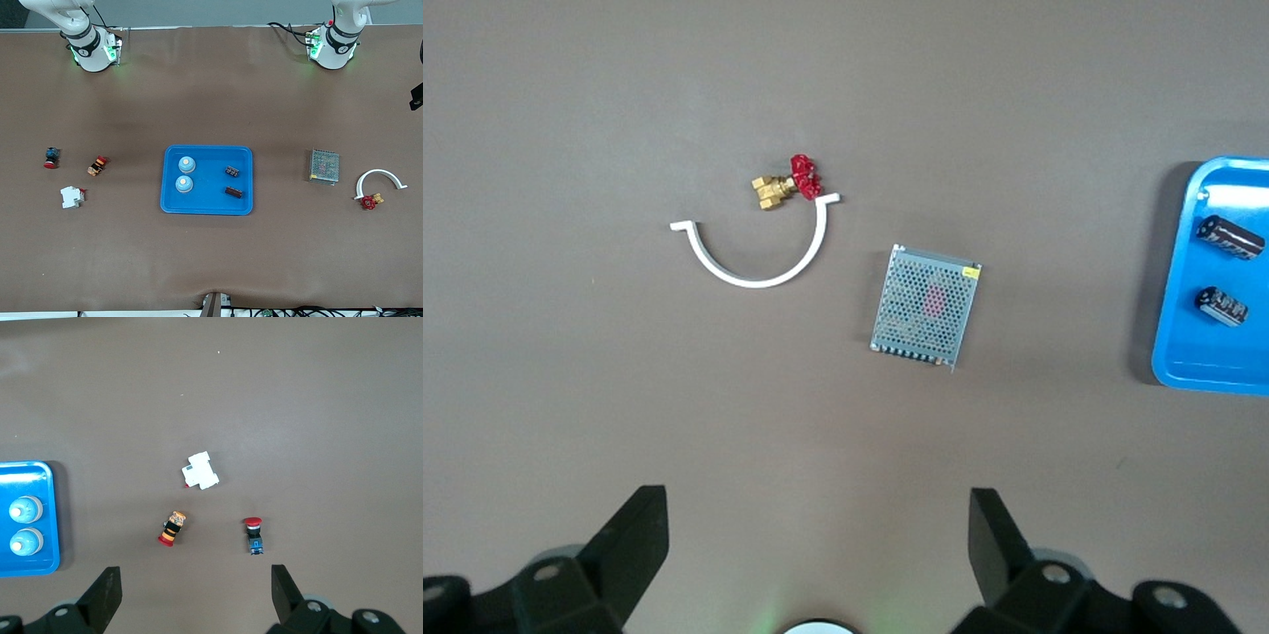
### Out of the metal box near 926,308 and the spot at pixel 949,585, which one is the farther away?
Options: the spot at pixel 949,585 | the metal box near 926,308
the spot at pixel 949,585

### Out of the spot at pixel 1148,113 and the spot at pixel 1072,553, which one is the farther away?
Options: the spot at pixel 1148,113 | the spot at pixel 1072,553
the spot at pixel 1072,553

### Estimate the real-world distance between the metal box near 926,308 and the spot at pixel 1072,553.
Options: 221 millimetres | 398 millimetres | 719 millimetres | 1296 millimetres
398 millimetres

### i need the depth for the spot at pixel 433,297
Options: 644 millimetres | 423 millimetres | 277 millimetres
644 millimetres

### Judge whether the spot at pixel 1118,258 lies more than 900 millimetres away from the camera.
Options: Yes | No
No

### Does the spot at pixel 1240,452 fall at a range of less than 1000 millimetres from the camera?
Options: Yes | No
Yes

### Is the spot at pixel 917,531 less than 1500 millimetres away from where the picture was taken?
Options: Yes | No
Yes

